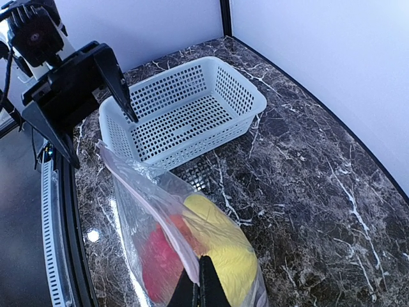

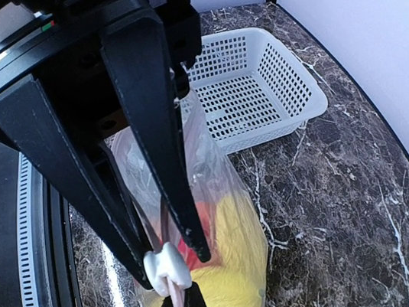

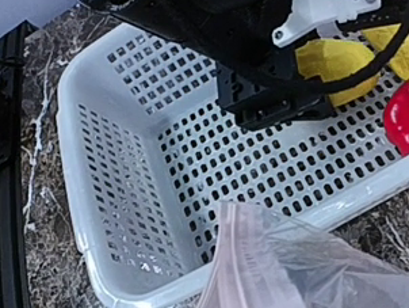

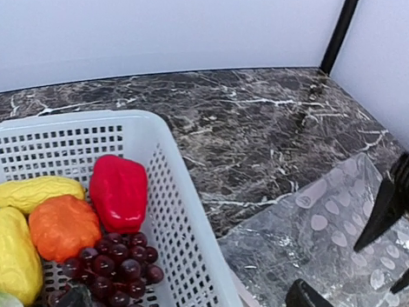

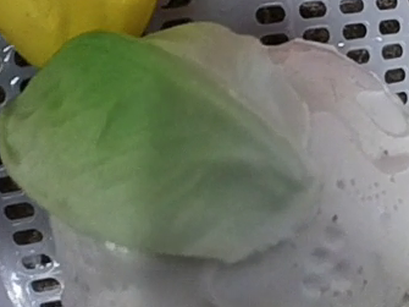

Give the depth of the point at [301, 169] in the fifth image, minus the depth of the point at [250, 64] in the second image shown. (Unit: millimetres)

-509 mm

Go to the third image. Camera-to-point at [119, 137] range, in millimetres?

421 mm

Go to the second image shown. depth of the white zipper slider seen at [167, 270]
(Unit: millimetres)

71 mm

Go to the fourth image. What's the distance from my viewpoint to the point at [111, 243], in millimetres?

289 mm

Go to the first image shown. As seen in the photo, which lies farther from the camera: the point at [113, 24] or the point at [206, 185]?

The point at [113, 24]

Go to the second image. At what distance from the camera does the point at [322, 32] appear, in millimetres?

666 mm

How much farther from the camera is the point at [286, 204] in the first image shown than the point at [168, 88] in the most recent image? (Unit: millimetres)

341 mm

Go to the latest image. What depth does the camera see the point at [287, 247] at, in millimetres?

68 mm

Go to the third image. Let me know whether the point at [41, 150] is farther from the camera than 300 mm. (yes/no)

Yes

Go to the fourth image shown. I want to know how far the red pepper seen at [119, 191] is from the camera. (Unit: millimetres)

320 mm

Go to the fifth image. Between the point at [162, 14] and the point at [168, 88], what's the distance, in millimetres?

66 mm

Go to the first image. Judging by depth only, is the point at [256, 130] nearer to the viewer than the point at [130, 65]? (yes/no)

Yes

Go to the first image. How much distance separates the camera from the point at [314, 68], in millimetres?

542 mm

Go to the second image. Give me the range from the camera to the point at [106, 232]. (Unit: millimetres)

70 mm

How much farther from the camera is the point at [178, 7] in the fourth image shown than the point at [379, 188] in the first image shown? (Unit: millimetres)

196 mm

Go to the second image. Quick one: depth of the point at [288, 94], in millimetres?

498 mm

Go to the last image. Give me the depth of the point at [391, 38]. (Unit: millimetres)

142 mm

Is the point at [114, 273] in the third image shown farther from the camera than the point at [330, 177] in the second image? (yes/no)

No

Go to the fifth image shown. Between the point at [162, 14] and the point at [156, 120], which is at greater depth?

The point at [162, 14]

